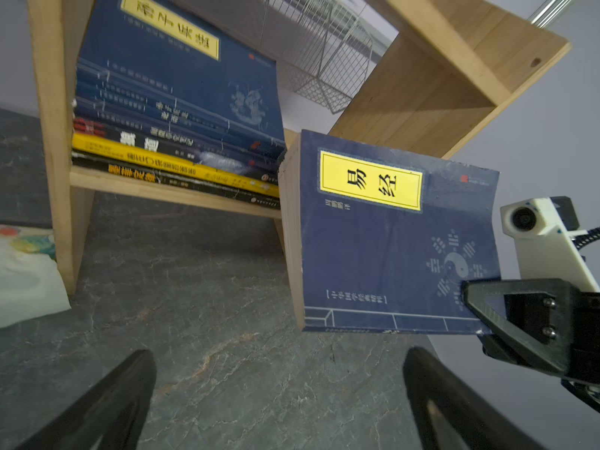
**In a horizontally flipped, selfie-style version of this photo, is the navy book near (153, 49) on the right or left?**
right

**If one arm comes in from the left edge of the photo and another from the right, which arm is farther from the navy book, left or right?**
right

